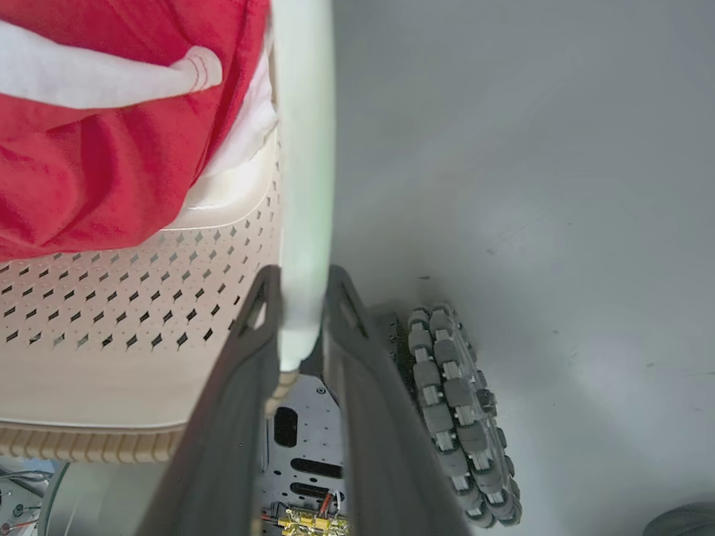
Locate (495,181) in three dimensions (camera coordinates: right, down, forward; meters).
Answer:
(0.130, -0.084, 0.412)

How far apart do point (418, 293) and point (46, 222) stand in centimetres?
37.2

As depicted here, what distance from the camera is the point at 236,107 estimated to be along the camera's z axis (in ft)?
0.709

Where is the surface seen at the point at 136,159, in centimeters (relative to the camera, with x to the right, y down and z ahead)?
(-11.1, -5.5, 19.0)

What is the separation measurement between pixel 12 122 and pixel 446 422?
1.087 ft

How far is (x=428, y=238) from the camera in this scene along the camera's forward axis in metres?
0.445

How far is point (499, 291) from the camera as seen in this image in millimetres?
471

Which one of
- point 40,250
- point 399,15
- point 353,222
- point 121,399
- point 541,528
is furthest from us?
point 541,528

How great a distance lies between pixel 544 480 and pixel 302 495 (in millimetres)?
365

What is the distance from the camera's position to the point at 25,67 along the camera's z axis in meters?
0.137

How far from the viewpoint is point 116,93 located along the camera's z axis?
161mm

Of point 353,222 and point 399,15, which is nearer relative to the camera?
point 399,15

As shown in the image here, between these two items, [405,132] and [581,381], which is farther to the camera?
[581,381]

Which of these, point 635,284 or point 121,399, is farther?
point 635,284

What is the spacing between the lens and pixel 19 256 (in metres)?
0.205

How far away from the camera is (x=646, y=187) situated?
408 mm

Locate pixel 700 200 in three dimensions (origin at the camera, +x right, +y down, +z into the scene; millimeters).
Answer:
(315, -63, 412)

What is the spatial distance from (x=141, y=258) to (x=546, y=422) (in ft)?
1.756

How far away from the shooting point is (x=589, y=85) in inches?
14.49

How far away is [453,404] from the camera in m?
0.333

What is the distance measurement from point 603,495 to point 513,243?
43.1cm

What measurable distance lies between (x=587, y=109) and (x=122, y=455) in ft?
1.394

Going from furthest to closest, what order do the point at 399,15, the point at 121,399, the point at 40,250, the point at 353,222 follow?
the point at 353,222 → the point at 399,15 → the point at 40,250 → the point at 121,399
